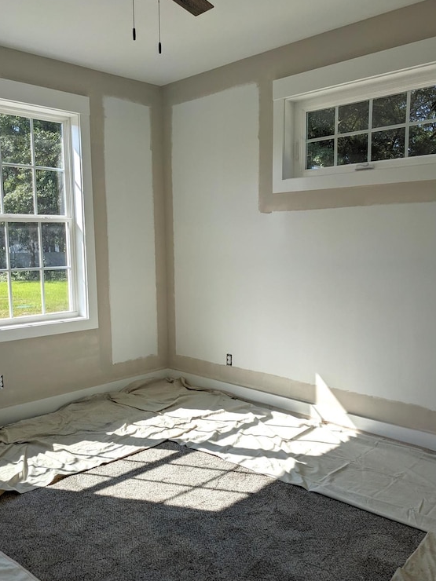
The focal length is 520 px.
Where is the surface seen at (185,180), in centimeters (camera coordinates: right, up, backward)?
(-31, 104, -494)

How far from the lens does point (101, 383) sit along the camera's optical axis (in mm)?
4684

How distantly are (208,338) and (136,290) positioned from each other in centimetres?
83

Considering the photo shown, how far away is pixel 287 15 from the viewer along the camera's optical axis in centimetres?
353

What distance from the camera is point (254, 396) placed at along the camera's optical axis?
4.50 metres

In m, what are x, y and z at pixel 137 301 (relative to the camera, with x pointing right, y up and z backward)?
(-0.77, -0.10, -4.98)

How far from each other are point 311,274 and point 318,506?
5.99 ft

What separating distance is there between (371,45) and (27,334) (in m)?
3.33

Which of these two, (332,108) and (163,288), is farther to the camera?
(163,288)

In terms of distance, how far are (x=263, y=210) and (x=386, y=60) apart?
141 centimetres

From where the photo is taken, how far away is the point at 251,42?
4.01 meters

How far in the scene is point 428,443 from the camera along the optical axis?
3.47 meters

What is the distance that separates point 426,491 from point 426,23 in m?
2.88

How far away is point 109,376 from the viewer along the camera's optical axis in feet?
15.6

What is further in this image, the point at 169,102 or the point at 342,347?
the point at 169,102

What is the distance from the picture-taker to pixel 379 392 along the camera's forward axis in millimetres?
3720

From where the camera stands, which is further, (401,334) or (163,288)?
(163,288)

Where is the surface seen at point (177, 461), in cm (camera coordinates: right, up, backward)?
(-27, -113, -339)

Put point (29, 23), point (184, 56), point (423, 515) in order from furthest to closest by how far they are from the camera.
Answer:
1. point (184, 56)
2. point (29, 23)
3. point (423, 515)

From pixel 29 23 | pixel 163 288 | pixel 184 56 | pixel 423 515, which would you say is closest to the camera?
pixel 423 515

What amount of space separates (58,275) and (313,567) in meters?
3.13

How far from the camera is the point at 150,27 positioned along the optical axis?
3642 millimetres

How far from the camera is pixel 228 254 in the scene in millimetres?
4650
